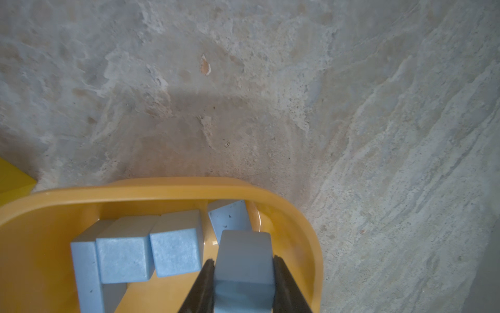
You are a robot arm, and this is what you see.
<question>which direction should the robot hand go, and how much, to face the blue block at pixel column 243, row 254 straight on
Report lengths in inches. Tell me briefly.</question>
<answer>Move 0.0 in to the left and 0.5 in up.</answer>
